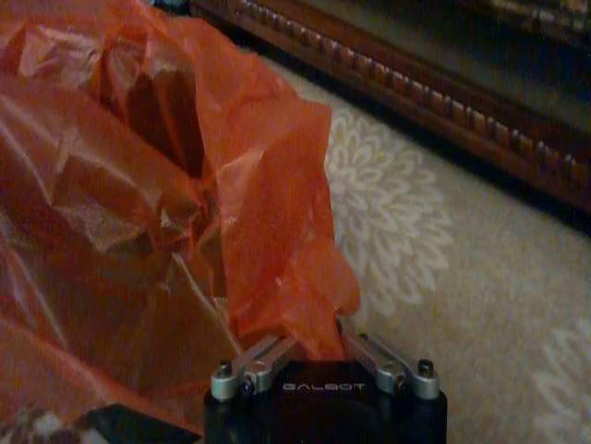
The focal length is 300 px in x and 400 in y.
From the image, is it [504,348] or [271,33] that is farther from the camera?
[271,33]

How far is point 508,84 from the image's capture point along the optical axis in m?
0.506

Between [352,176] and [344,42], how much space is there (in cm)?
21.2

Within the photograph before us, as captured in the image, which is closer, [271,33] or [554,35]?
[554,35]

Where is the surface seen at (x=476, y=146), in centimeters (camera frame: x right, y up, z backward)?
(33.5, 11.5, -56.1)

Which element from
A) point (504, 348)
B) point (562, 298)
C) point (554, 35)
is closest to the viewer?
point (554, 35)

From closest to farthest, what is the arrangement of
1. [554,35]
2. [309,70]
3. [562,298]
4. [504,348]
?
[554,35] < [504,348] < [562,298] < [309,70]

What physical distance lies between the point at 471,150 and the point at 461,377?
324mm

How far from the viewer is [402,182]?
635 mm

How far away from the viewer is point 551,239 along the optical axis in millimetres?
582

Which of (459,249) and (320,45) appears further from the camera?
(320,45)

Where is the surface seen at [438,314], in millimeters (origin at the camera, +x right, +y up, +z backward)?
(220, -102, -472)

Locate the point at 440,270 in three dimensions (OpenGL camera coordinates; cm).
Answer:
(24.7, -5.4, -51.9)

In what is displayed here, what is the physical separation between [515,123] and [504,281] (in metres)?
0.206

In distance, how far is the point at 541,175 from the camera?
1.701 ft

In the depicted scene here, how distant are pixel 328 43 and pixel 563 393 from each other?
0.607 meters

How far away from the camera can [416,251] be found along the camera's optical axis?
1.768ft

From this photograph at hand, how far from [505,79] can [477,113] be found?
5.5cm

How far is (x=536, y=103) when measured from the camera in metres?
0.495

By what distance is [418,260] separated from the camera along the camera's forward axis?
527 millimetres

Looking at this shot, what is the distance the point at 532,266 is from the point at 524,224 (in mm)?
87

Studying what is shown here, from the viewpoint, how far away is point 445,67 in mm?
549

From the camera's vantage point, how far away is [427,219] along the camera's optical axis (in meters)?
0.583
